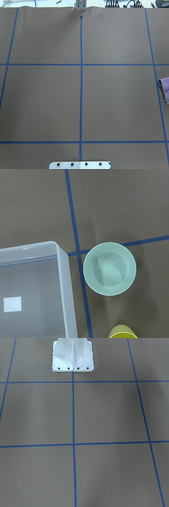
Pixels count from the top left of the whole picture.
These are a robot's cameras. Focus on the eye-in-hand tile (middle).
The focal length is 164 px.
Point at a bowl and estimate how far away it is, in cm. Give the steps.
Pixel: (109, 268)
Edge pixels: (83, 269), (136, 269)
Apparent size = 136 − 83 = 53 px
True size ≈ 12.0 cm
Depth = focal length × true size / apparent size = 164 × 12.0 / 53 = 37.1 cm
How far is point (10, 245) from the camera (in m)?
0.425
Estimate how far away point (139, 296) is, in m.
0.402
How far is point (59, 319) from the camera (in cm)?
39.8
